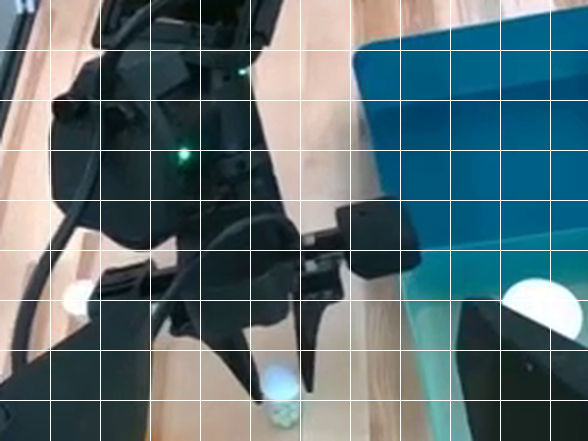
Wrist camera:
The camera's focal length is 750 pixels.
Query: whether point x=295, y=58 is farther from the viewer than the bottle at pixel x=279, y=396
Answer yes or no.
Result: Yes
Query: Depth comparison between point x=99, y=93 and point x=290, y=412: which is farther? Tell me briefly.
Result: Probably point x=290, y=412.
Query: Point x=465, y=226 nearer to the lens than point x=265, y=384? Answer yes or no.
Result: No
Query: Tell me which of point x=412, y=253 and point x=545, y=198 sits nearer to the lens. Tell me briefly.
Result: Point x=412, y=253 is closer.
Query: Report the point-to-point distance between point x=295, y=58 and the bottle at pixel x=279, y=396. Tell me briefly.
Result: About 34.6 centimetres apart.
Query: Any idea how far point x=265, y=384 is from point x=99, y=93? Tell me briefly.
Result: That's roughly 22.2 centimetres.
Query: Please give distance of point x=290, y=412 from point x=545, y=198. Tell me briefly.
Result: About 25.6 centimetres apart.
